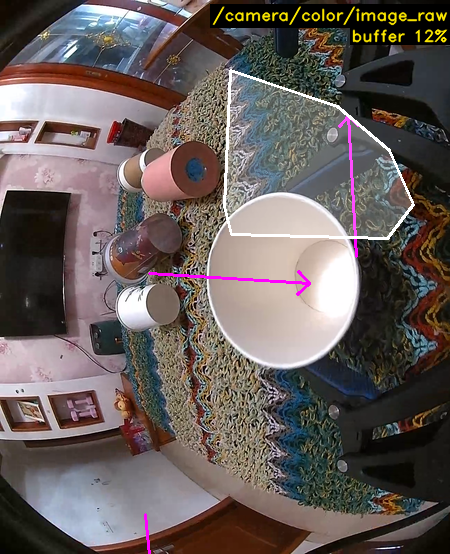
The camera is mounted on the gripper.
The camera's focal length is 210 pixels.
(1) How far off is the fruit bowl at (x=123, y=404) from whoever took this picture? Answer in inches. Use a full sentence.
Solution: In camera coordinates, the fruit bowl at (x=123, y=404) has a depth of 42 in.
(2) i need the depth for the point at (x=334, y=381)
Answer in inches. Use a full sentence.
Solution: Relative to the camera, the point at (x=334, y=381) sits at a depth of 3 in.
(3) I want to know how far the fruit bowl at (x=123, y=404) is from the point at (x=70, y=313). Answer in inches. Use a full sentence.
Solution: The Euclidean distance from the fruit bowl at (x=123, y=404) to the point at (x=70, y=313) measures 29 in.
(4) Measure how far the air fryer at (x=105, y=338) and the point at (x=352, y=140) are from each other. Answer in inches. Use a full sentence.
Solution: Measured in 3D, the distance from the air fryer at (x=105, y=338) to the point at (x=352, y=140) is 55 in.
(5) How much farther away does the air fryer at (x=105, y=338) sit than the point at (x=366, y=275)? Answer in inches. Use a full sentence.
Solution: The camera's distance to the air fryer at (x=105, y=338) is greater than its distance to the point at (x=366, y=275) by 39 in.
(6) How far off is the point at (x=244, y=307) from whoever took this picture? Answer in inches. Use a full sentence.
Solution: From where the picture was taken, the point at (x=244, y=307) is about 4 in away.
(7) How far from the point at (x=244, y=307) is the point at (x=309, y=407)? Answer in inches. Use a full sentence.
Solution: Going straight from the point at (x=309, y=407) to the point at (x=244, y=307) covers 5 in.
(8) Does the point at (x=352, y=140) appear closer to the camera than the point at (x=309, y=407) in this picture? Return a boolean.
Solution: True
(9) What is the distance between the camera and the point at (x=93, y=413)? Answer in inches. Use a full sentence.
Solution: The estimated depth of the point at (x=93, y=413) from the camera is 43 in.
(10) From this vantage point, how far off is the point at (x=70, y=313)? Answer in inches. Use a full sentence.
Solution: From the viewpoint of this photo, the point at (x=70, y=313) is 47 in away.
